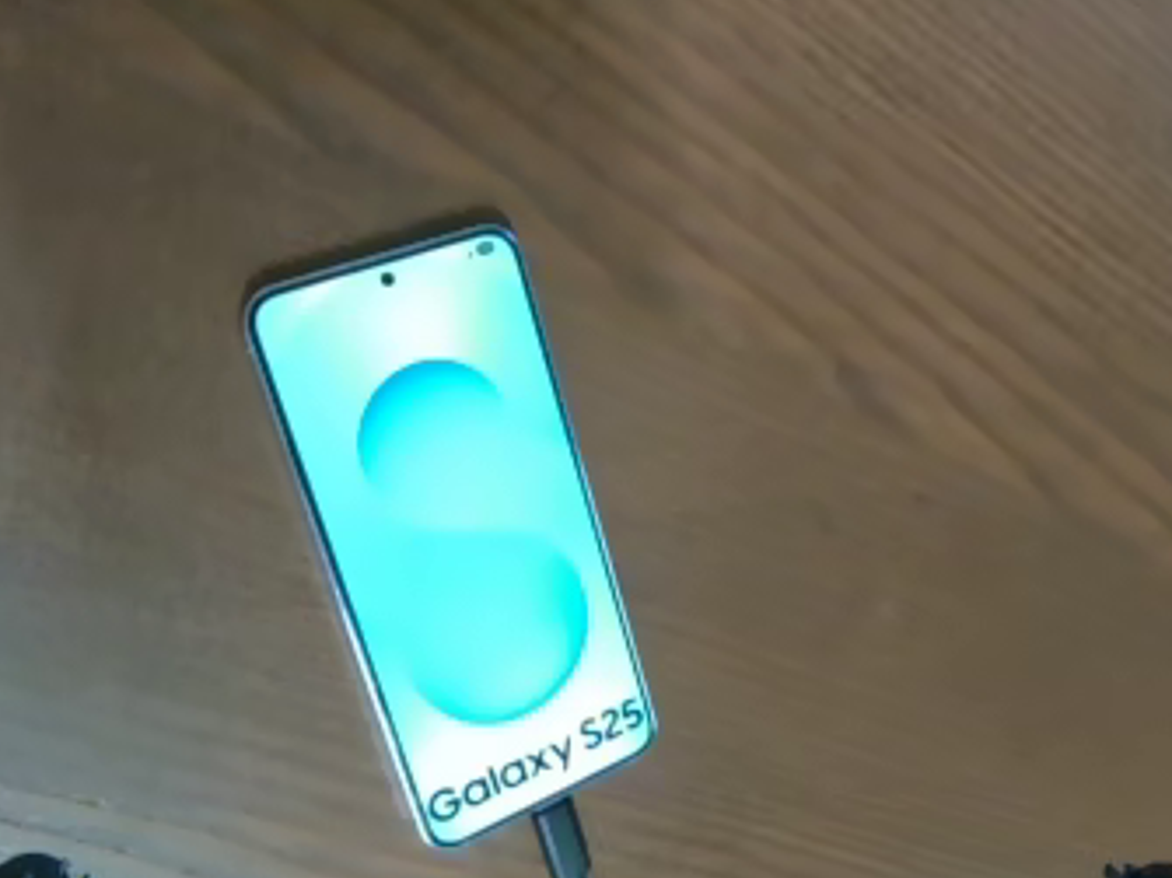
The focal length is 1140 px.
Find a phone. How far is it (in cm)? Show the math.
Position in the image: (397, 334)
Edge pixels: (372, 256), (550, 798)
Apparent size = √((550 − 372)² + (798 − 256)²) = 570 px
True size ≈ 14.3 cm
Distance = focal length × true size / apparent size = 1140 × 14.3 / 570 = 28.6 cm
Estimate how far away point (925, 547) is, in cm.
36.5
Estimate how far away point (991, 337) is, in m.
0.369
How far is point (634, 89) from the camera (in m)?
0.299
